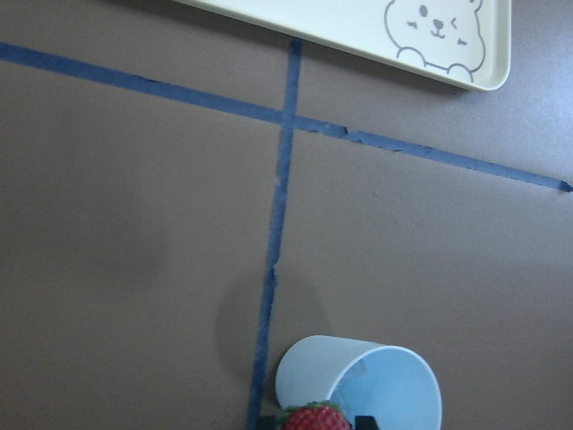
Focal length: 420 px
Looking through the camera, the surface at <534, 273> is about 39.1 centimeters away.
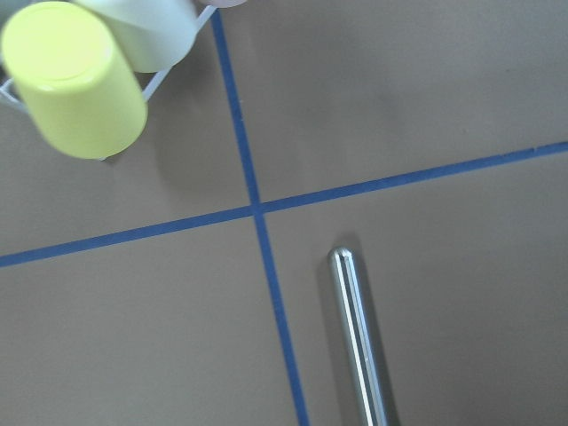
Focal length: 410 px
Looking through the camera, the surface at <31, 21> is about 23.4 centimeters away.
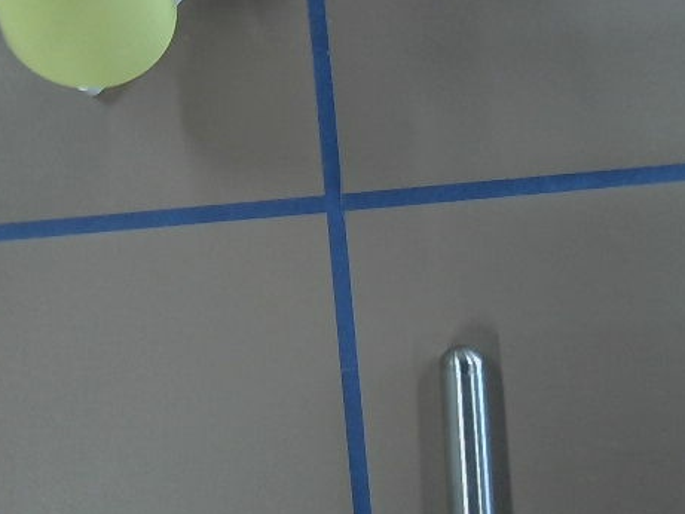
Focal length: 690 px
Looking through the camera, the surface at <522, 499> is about 37.0 centimeters away.
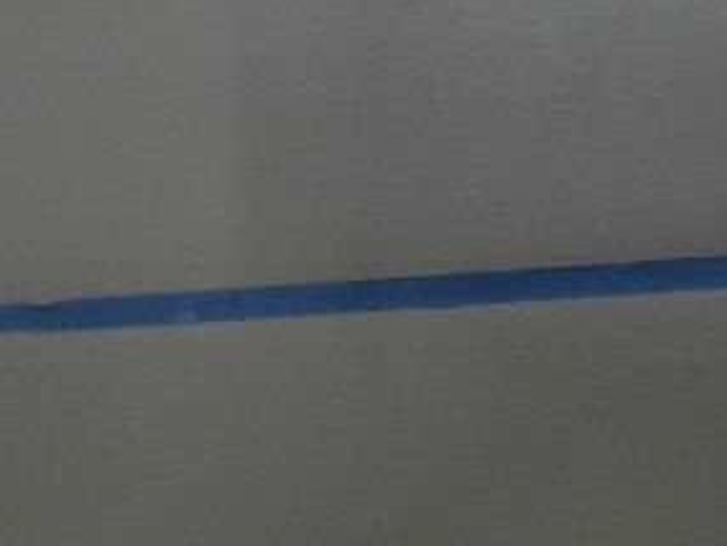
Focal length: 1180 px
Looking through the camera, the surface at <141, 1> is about 38.9 centimeters away.
